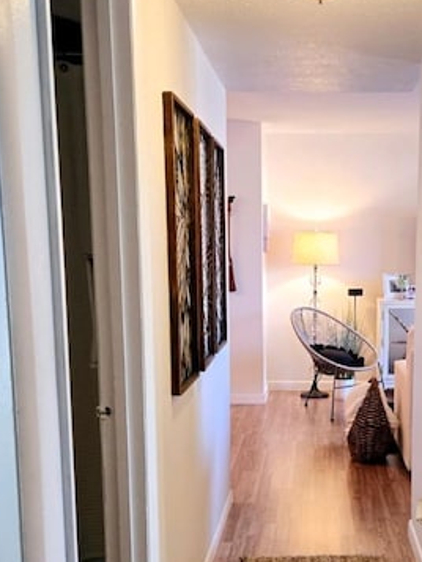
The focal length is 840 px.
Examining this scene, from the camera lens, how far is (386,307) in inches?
308

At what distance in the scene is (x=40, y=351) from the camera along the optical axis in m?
1.49

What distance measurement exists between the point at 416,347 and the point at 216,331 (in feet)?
3.17

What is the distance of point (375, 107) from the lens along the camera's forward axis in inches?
255

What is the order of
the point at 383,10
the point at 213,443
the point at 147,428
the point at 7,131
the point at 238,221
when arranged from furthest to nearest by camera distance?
the point at 238,221, the point at 213,443, the point at 383,10, the point at 147,428, the point at 7,131

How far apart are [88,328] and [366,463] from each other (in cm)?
291

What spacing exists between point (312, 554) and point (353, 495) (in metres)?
1.03

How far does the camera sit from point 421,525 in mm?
3638

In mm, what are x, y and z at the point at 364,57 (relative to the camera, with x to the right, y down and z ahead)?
(673, -950, 3782)

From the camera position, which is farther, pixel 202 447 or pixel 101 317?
pixel 202 447

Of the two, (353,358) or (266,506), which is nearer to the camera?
(266,506)

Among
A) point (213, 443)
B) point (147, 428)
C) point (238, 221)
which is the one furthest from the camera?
point (238, 221)

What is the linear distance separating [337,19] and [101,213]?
135 cm

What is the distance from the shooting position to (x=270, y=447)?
5.94 metres

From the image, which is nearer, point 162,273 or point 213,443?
point 162,273

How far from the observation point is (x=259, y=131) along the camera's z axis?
7.36 metres

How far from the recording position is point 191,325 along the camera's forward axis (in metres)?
3.14

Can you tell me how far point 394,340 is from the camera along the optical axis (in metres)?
7.79

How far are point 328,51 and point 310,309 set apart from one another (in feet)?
13.8

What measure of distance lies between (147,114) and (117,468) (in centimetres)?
101

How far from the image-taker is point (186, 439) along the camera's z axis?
10.3ft

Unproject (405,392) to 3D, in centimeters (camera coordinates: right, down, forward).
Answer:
(127, 73, 536)

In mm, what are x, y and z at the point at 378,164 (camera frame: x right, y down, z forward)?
(1660, -1126, 8413)
